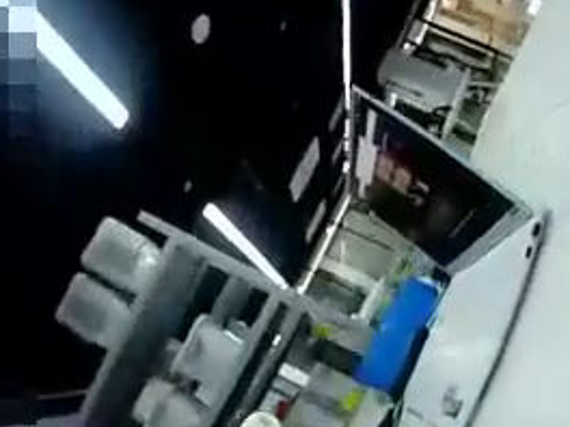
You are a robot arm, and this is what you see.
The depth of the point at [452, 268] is seventy-two centimetres.
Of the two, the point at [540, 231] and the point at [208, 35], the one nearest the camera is the point at [540, 231].
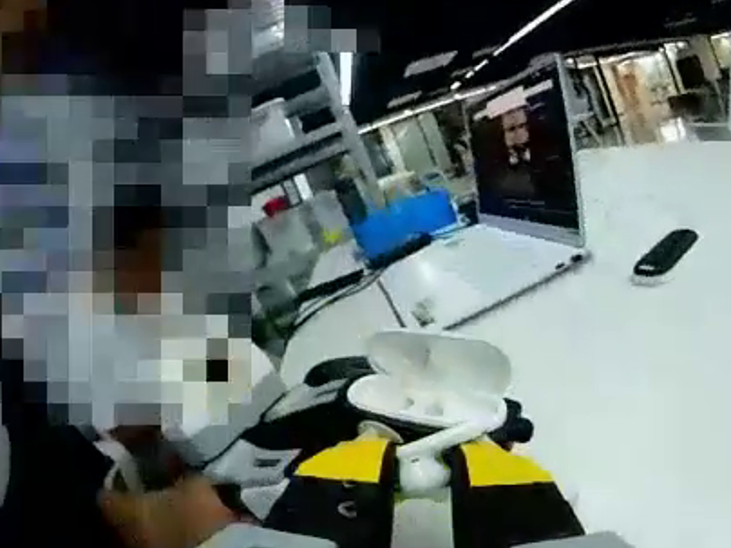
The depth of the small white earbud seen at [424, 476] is eleven centimetres.
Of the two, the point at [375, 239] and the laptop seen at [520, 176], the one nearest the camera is the laptop seen at [520, 176].
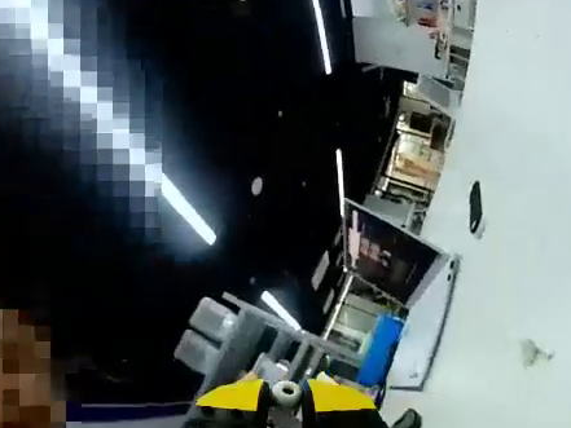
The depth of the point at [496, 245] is twenty-seven centimetres.
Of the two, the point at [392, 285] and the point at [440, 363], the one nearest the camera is the point at [440, 363].
